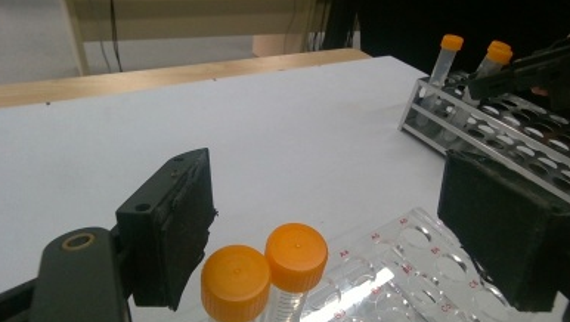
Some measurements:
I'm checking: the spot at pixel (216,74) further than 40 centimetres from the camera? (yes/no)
yes
